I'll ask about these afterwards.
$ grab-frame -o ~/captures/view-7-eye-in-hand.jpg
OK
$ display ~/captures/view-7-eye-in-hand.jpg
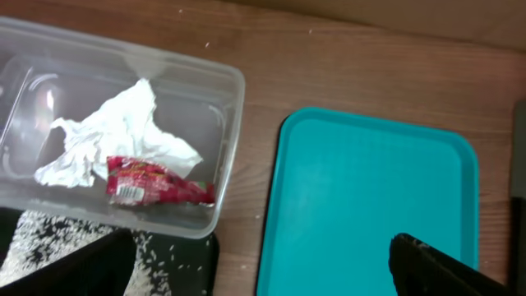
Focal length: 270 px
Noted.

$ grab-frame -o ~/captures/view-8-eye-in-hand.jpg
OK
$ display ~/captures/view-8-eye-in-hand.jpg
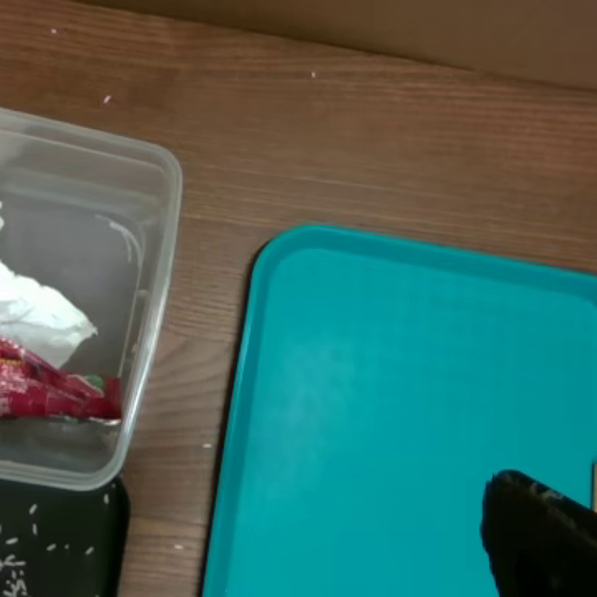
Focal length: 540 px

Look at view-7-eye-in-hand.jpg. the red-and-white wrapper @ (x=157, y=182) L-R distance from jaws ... left 13.2 cm
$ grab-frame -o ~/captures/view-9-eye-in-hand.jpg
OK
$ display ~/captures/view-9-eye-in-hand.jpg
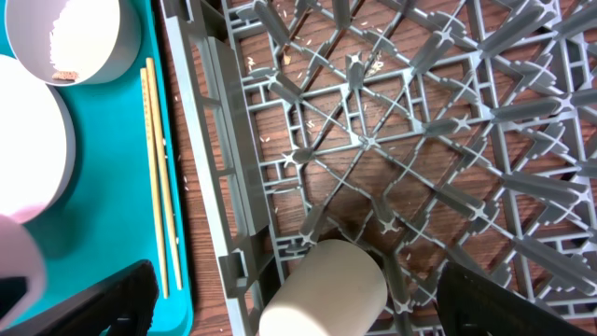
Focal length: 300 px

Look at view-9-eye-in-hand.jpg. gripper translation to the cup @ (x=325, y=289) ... right 1.9 cm, down 8.3 cm and forward 7.4 cm
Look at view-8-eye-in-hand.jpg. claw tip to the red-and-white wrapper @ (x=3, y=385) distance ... 27.3 cm
